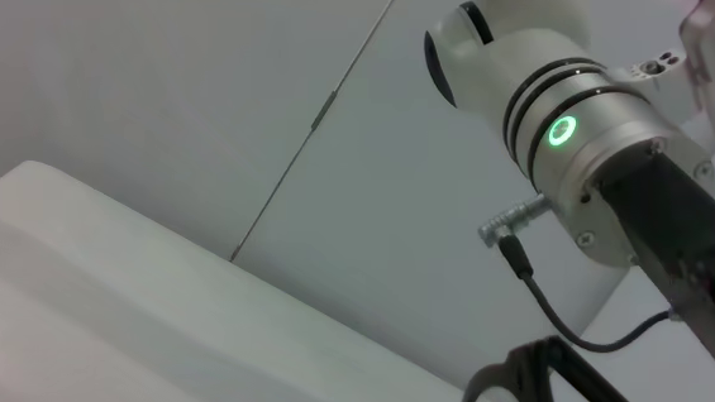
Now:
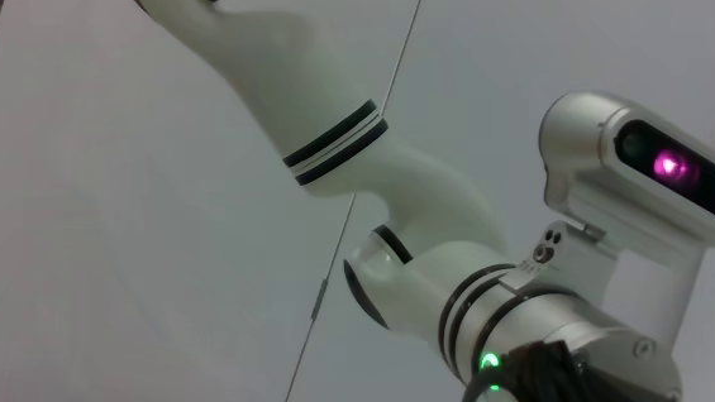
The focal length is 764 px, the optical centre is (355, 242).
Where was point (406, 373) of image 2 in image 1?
[389, 206]
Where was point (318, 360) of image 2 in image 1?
[307, 172]
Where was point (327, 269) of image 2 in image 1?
[338, 82]
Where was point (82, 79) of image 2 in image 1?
out of view
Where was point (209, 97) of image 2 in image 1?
out of view
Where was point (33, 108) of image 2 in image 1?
out of view
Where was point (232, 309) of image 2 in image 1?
[233, 98]
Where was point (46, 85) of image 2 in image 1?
out of view
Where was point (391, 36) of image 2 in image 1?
out of view
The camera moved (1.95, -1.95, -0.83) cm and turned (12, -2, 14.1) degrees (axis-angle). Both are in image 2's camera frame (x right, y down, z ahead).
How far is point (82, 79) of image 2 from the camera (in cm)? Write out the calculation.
Same point in image 1: out of view, so can't triangulate
Depth by eye ≈ 71.2 cm
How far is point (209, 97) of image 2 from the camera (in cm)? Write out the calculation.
Same point in image 1: out of view, so can't triangulate
Depth by eye ≈ 72.2 cm
